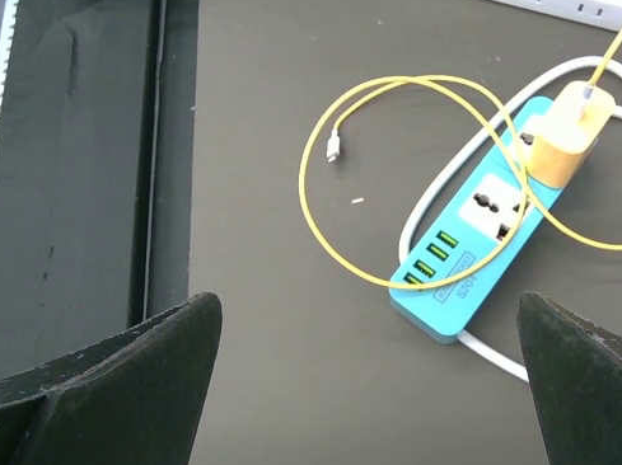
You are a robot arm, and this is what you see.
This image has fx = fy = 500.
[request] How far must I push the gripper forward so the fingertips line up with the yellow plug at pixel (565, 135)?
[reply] Around 122 millimeters.
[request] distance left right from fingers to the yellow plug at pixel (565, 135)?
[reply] Right: 98 millimeters.
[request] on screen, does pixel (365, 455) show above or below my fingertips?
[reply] Below.
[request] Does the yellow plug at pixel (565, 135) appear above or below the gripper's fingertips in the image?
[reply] Above.
